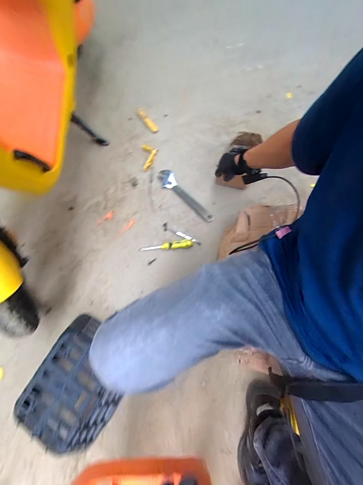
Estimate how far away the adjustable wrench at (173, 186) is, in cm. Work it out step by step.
Edges: (160, 170), (208, 222)
True size parallel to the image plane ≈ 28.8 cm
Size in the image = √((208 − 160)² + (222 − 170)²) = 71 px
Focal length ≈ 210 px
Depth = focal length × true size ÷ size in the image = 210 × 28.8 ÷ 71 = 85.2 cm
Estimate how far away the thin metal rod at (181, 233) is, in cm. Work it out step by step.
Edges: (162, 224), (199, 245)
True size parallel to the image plane ≈ 16.3 cm
Size in the image = √((199 − 162)² + (245 − 224)²) = 43 px
Depth = focal length × true size ÷ size in the image = 210 × 16.3 ÷ 43 = 79.6 cm
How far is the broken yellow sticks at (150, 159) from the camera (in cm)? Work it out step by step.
Edges: (145, 144), (146, 170)
True size parallel to the image plane ≈ 11.4 cm
Size in the image = √((146 − 145)² + (170 − 144)²) = 26 px
Depth = focal length × true size ÷ size in the image = 210 × 11.4 ÷ 26 = 92.1 cm
